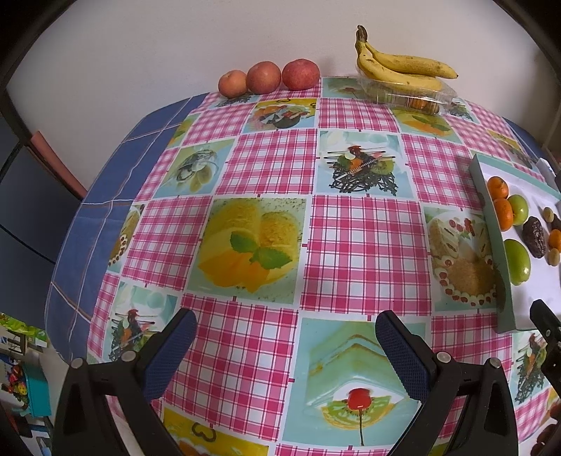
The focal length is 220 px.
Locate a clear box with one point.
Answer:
(407, 93)

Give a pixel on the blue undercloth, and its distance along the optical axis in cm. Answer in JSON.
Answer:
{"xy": [105, 196], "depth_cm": 32.8}

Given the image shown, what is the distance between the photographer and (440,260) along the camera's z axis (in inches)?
6.69

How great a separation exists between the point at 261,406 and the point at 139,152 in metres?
0.514

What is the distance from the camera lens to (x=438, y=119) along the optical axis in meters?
0.256

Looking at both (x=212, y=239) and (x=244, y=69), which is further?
(x=244, y=69)

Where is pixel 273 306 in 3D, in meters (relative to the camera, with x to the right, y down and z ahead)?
(-0.009, 0.052, 0.181)

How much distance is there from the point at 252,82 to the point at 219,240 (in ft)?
1.148

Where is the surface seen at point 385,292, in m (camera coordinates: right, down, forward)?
(0.088, 0.040, 0.170)

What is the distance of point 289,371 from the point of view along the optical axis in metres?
0.153

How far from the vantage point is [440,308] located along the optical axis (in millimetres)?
151

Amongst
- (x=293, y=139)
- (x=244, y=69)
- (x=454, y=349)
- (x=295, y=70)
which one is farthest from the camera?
(x=244, y=69)

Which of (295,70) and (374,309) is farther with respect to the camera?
(295,70)

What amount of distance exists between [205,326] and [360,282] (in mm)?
147

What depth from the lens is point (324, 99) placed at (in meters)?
0.318

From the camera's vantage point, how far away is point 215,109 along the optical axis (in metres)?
0.367

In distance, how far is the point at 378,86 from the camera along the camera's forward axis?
252mm

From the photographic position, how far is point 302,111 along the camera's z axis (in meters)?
0.302

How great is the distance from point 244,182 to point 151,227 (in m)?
0.142
